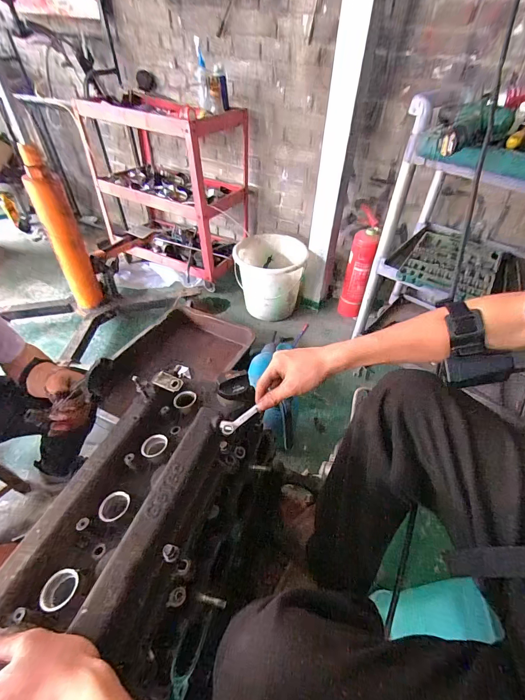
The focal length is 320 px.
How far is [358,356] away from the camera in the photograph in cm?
40.2

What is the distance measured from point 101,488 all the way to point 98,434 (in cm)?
80.9

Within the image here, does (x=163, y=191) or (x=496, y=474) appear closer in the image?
(x=496, y=474)

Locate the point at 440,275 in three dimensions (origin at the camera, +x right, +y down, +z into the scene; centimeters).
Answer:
(57.8, -23.2, 103.5)

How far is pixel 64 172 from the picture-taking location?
2190 millimetres

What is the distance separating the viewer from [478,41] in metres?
1.148

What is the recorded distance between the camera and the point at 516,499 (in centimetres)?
36.0

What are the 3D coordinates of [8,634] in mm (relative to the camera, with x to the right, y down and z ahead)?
(-220, 248, 264)

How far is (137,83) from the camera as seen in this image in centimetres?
161.7

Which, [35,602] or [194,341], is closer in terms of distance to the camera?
[35,602]

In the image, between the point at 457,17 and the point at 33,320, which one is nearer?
the point at 457,17

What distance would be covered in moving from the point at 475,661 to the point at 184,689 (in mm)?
296

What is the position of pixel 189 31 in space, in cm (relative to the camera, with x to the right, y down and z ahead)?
(-28.5, -125.0, 139.1)

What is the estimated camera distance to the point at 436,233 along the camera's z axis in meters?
1.298

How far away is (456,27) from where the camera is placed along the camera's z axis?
122.1 cm

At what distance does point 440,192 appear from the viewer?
128.8 centimetres

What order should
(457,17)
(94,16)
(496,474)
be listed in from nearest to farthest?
(496,474) < (457,17) < (94,16)

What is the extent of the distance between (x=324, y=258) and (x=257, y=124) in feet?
2.144

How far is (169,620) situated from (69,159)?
2.598m

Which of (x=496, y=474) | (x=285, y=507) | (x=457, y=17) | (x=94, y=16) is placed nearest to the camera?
(x=496, y=474)

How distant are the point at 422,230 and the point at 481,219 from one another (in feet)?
0.820

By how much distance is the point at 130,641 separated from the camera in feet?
0.956

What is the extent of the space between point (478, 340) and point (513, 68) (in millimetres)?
1313
